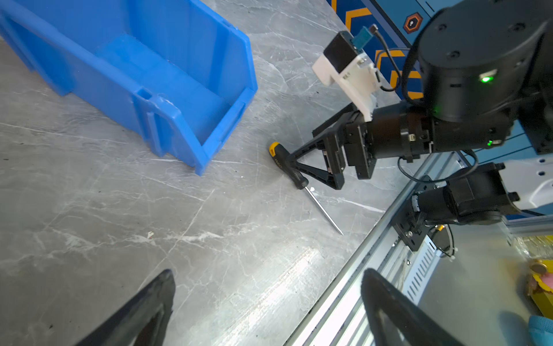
In the wrist camera view, aligning the jaws with the bin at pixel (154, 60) takes a move of 18.3 cm to the left and 9.5 cm up.
Only counting the approach direction, the bin is forward of the fingertip plane by 29.3 cm.
The gripper's remaining advance to be level with the screwdriver is 22.9 cm.
Relative to my fingers, the screwdriver is on my right.
